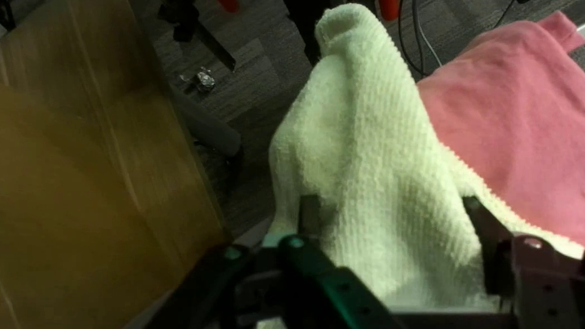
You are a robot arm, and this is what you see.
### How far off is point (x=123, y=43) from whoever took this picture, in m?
I'd estimate 0.735 meters.

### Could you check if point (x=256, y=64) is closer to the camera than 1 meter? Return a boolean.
false

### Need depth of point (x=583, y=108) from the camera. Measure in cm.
It's roughly 14.7 centimeters from the lens.

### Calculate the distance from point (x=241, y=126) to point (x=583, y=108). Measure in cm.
The distance is about 138.1 centimeters.

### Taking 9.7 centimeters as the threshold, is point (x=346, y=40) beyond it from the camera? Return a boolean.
true

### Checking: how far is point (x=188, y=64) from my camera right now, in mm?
It's 1636 millimeters away.

